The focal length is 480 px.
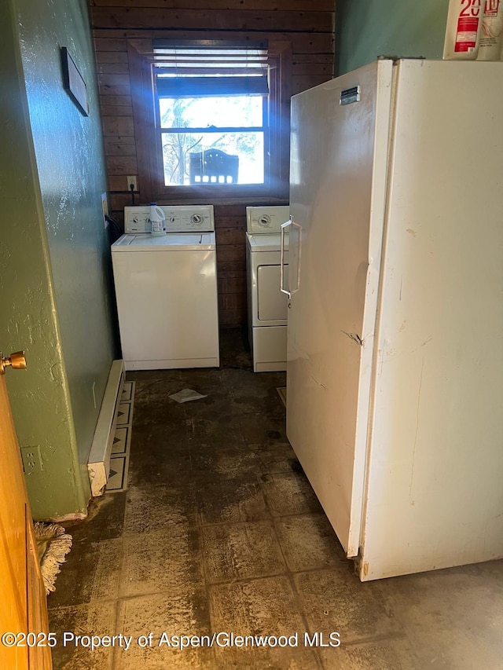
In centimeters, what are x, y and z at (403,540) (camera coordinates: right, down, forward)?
(49, 66, 154)

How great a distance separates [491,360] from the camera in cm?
140

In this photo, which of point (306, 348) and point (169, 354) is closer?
point (306, 348)

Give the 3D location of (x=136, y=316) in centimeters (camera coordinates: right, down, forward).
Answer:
(-74, -12, 307)

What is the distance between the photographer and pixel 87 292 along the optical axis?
2.32 metres

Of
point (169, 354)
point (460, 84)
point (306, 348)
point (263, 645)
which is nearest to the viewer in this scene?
point (460, 84)

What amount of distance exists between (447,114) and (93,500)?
6.09 ft

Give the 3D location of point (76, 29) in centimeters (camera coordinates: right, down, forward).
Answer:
(-92, -160, 251)

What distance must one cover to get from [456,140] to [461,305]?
1.43ft

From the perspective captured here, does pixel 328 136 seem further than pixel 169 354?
No

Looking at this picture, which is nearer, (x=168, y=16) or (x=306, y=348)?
(x=306, y=348)

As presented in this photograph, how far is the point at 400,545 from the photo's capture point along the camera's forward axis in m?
1.54

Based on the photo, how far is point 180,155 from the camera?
141 inches

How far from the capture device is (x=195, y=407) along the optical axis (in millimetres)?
2729

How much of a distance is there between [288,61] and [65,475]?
3121 millimetres

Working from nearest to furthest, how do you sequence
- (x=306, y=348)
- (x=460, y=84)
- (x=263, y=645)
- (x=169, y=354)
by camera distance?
(x=460, y=84) → (x=263, y=645) → (x=306, y=348) → (x=169, y=354)

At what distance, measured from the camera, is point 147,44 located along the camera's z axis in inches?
128

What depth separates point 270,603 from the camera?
4.91ft

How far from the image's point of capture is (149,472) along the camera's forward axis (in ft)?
7.10

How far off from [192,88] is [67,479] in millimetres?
2822

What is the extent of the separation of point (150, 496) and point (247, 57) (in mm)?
3007

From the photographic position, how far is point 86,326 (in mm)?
2230

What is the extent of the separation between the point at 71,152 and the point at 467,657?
92.1 inches
